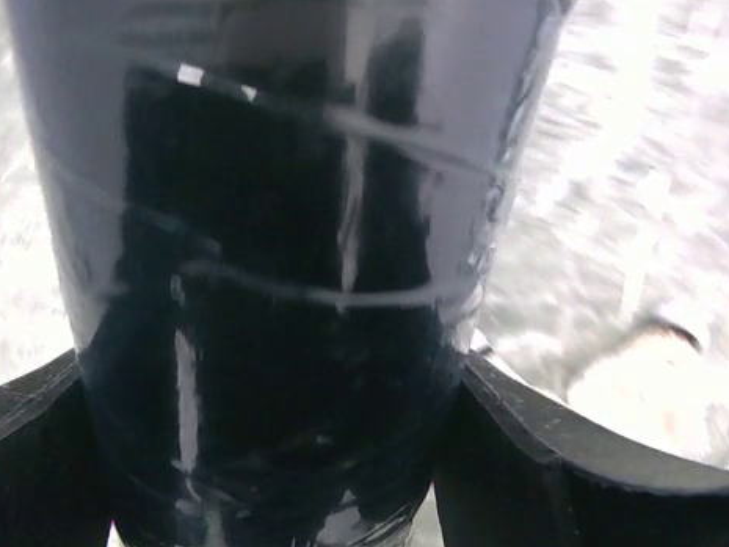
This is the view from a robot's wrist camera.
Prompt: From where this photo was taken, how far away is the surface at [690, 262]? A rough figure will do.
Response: 38 cm

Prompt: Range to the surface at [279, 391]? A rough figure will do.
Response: 8 cm

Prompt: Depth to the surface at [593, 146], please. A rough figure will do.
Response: 38 cm

